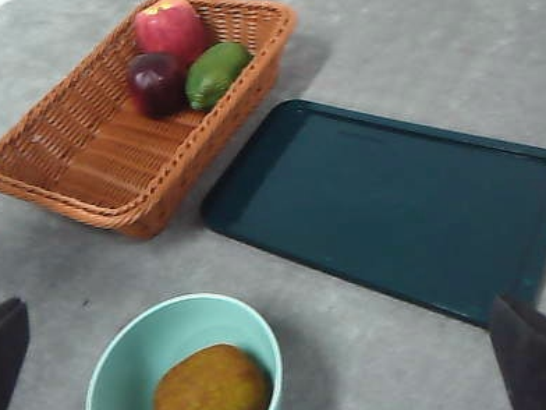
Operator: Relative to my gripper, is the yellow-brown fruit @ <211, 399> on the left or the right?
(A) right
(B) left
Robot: (B) left
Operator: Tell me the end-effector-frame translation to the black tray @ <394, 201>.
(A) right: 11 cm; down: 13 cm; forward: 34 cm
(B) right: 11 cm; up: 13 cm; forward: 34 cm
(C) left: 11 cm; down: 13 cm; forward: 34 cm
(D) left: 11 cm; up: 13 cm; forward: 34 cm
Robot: (A) right: 11 cm; down: 13 cm; forward: 34 cm
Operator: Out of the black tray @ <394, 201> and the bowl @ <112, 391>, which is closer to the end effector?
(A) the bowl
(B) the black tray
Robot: (A) the bowl
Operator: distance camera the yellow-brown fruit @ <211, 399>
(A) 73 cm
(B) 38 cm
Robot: (B) 38 cm
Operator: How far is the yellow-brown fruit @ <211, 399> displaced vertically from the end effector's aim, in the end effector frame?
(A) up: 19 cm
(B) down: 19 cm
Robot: (B) down: 19 cm
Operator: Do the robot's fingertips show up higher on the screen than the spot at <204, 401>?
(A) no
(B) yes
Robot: (B) yes
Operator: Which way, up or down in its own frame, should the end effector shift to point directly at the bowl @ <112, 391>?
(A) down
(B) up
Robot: (A) down
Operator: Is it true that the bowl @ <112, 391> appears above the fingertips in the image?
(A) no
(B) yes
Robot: (A) no
